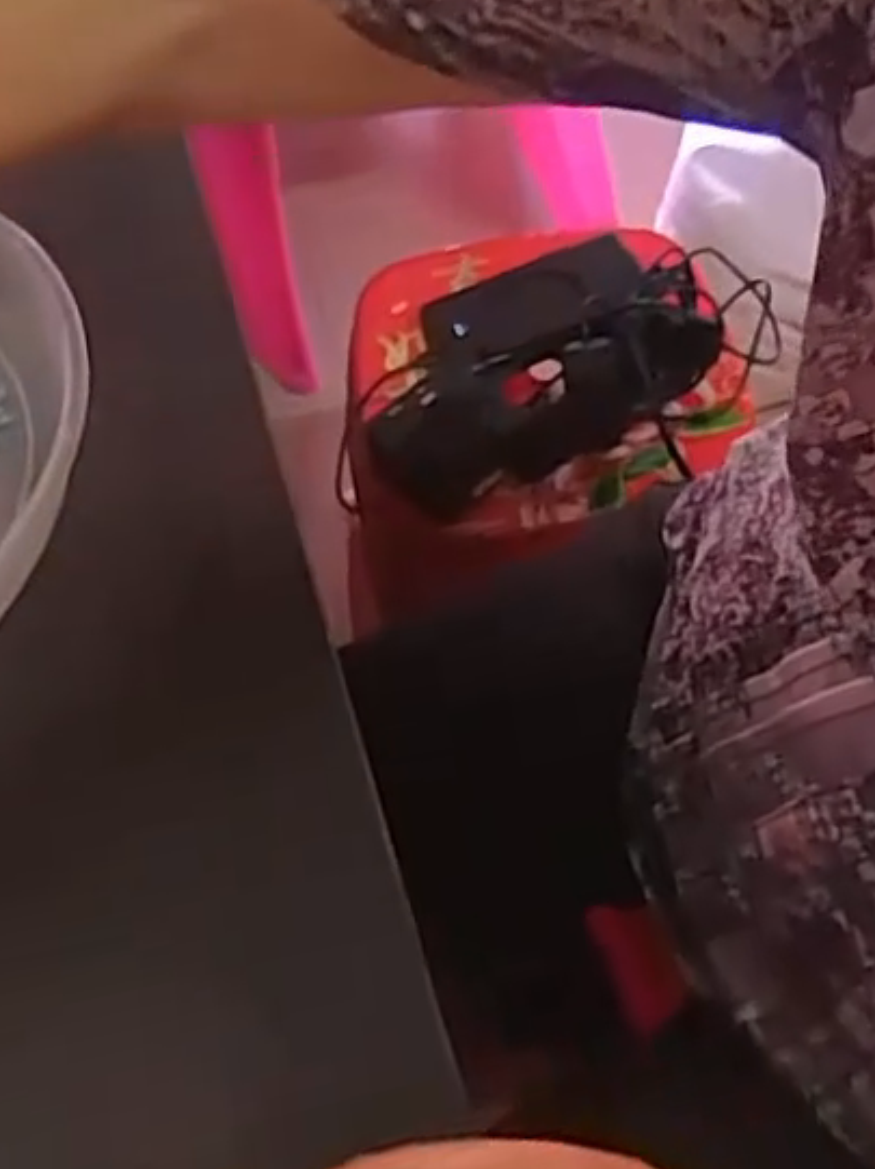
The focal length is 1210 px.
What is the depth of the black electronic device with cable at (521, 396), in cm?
78.4
